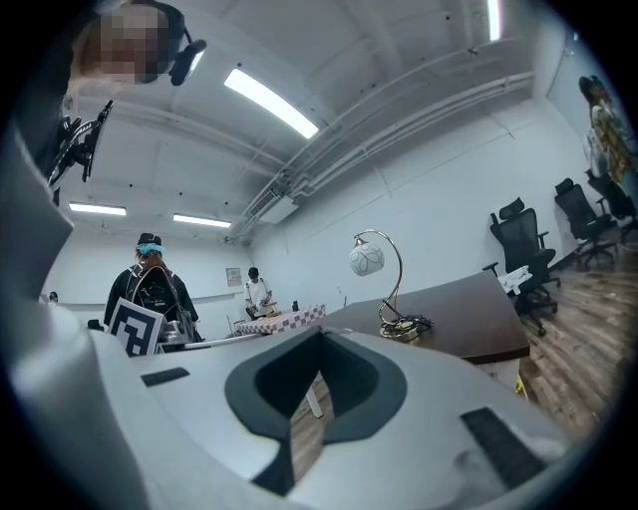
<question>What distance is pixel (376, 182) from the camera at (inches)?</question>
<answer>It's 92.1 inches away.</answer>
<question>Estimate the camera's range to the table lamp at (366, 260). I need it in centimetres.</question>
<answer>Roughly 48.5 centimetres.</answer>
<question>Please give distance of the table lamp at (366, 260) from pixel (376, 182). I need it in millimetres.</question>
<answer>Looks like 2374 millimetres.</answer>
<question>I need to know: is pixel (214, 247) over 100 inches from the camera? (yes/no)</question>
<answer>Yes.</answer>
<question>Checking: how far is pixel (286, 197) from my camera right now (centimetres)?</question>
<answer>Looks like 277.6 centimetres.</answer>
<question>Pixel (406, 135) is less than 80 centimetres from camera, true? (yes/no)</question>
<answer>No.</answer>
